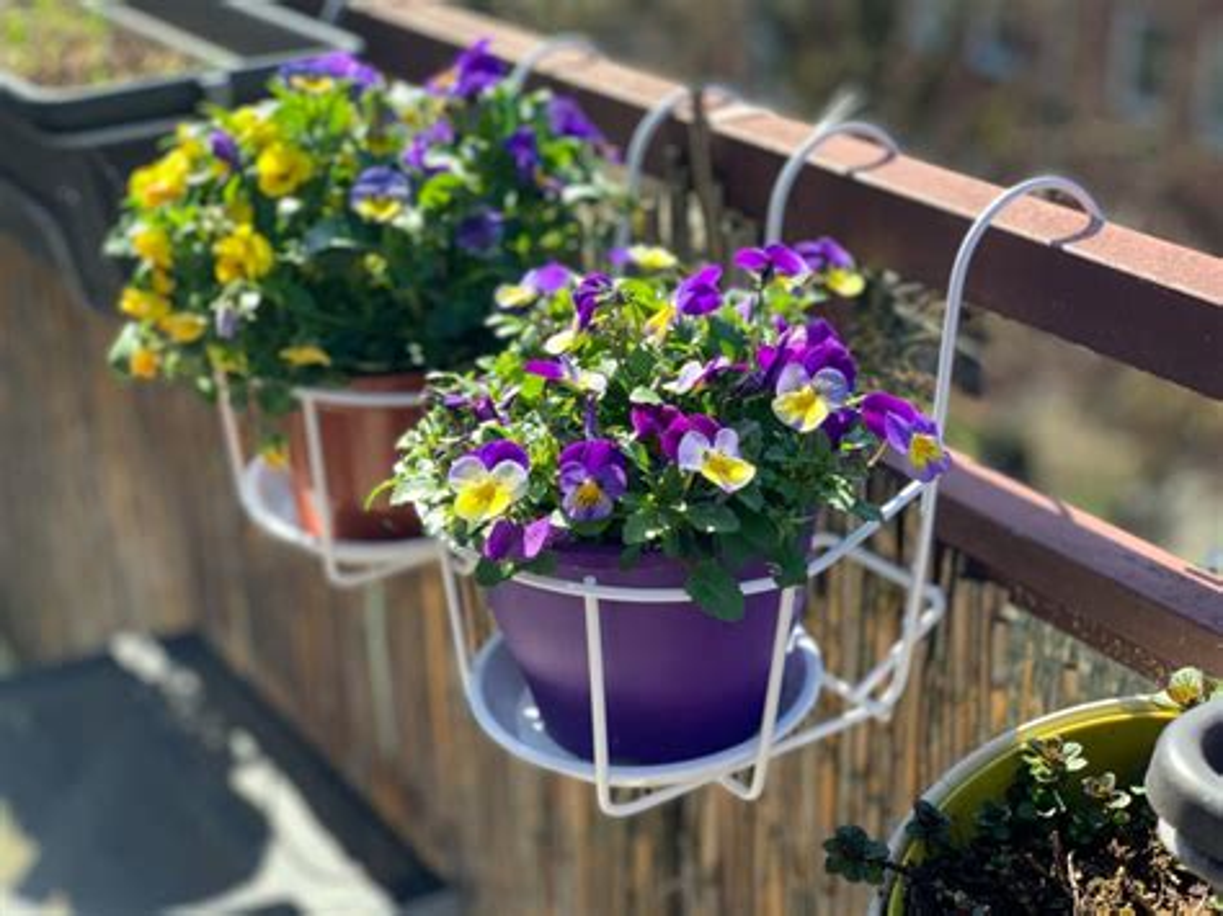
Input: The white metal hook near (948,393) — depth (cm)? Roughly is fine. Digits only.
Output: 123
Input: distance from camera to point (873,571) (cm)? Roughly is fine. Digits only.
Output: 137
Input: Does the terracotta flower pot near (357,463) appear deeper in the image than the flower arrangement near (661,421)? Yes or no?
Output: yes
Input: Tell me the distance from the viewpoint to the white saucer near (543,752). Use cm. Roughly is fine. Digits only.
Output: 124
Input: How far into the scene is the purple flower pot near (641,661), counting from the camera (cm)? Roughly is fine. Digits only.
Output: 118
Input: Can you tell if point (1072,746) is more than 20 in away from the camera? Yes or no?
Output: yes
